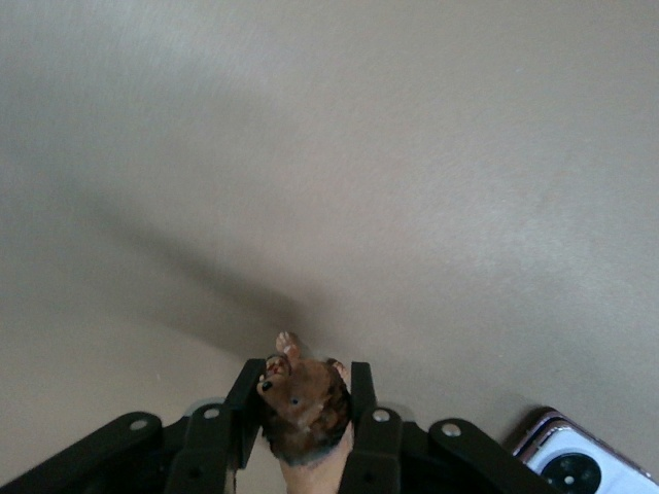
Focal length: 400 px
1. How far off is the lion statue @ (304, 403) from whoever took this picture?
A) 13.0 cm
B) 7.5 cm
A) 13.0 cm
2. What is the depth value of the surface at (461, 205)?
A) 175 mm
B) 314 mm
A) 175 mm
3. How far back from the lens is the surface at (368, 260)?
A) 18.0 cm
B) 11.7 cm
A) 18.0 cm
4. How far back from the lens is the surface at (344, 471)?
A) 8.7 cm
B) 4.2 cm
A) 8.7 cm
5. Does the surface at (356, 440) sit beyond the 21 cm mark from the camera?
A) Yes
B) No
B) No
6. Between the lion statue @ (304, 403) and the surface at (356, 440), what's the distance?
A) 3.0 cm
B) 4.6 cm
A) 3.0 cm
